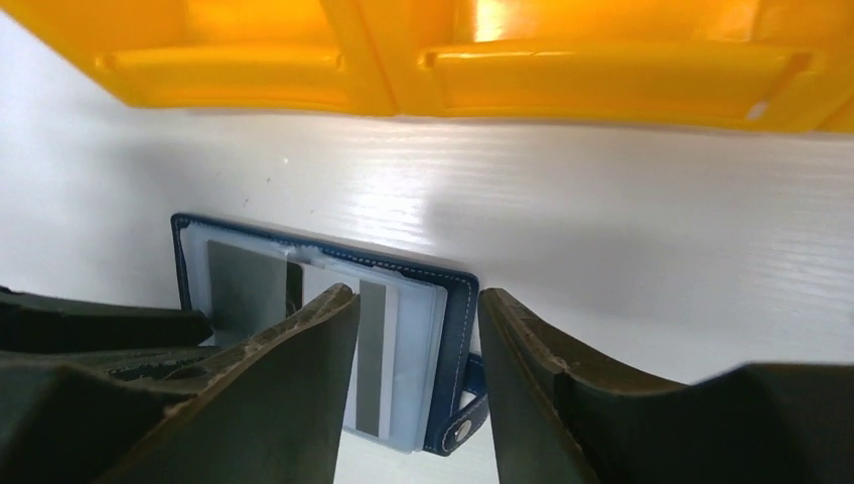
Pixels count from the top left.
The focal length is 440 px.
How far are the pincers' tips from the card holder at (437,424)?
10.0 cm
